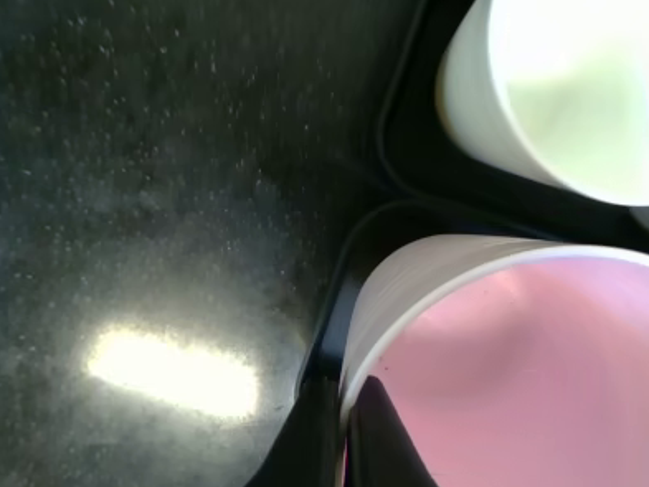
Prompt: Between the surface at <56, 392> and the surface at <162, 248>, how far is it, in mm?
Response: Close to 69 millimeters.

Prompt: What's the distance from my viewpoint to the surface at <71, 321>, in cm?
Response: Maybe 20.0 centimeters.

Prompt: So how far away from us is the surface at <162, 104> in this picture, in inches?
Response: Close to 7.7 inches.

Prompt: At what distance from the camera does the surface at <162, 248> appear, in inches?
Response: Its depth is about 7.9 inches.

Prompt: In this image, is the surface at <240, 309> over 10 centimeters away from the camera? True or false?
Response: True

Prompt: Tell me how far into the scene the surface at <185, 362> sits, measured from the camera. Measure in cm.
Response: Around 20.6 centimeters.

